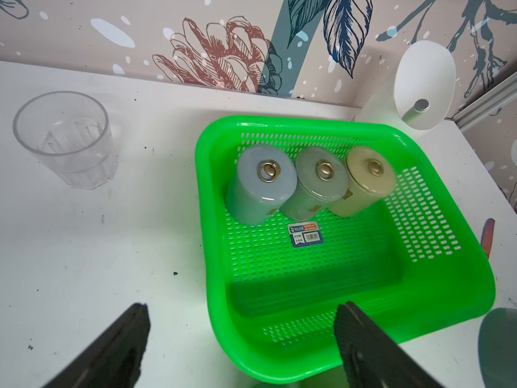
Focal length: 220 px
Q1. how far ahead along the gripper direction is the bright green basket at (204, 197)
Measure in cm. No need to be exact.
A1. 14

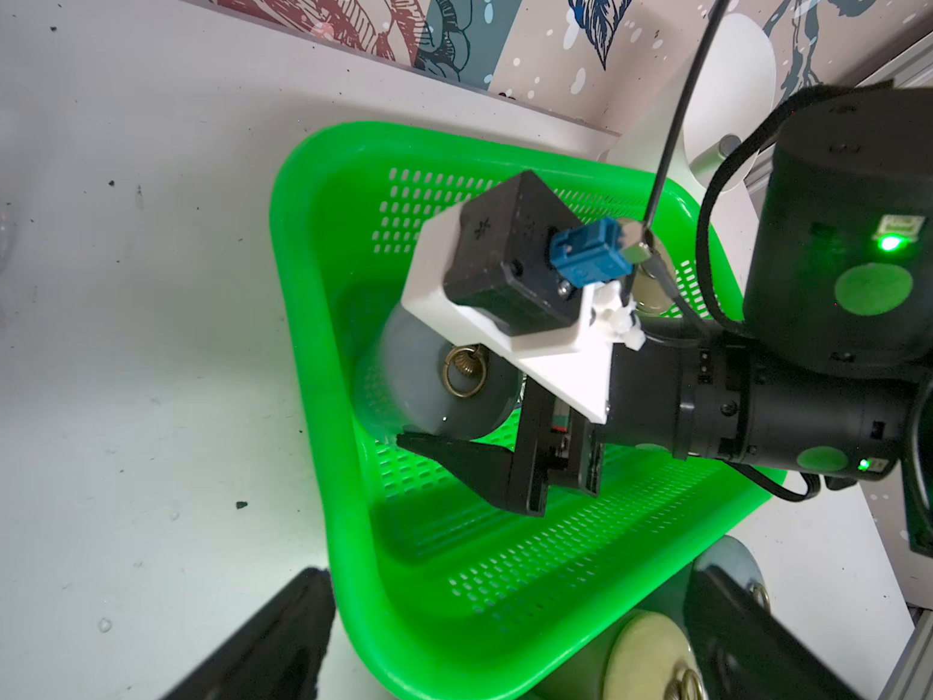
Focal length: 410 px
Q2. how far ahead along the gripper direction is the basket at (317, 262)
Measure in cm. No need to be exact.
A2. 12

